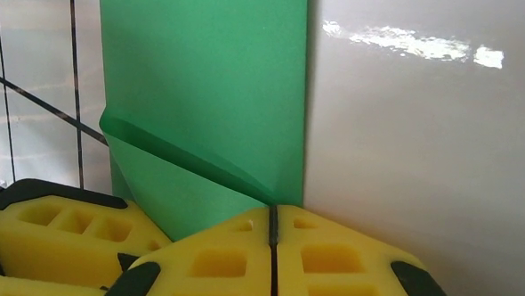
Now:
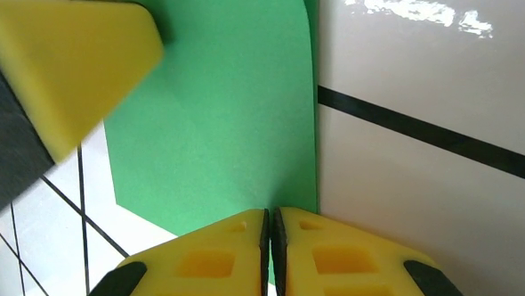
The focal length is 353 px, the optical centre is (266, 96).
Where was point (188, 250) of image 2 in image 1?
on the gripper
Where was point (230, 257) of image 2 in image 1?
on the gripper
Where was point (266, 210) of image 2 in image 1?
on the gripper
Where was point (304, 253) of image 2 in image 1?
on the gripper
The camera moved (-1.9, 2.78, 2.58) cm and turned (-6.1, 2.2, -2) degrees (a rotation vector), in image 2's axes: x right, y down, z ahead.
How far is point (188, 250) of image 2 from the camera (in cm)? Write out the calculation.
Match in image 1: it moves with the camera, so can't triangulate
Depth ≈ 6.9 cm
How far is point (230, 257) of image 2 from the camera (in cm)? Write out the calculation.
Match in image 1: it moves with the camera, so can't triangulate
Depth ≈ 6.8 cm
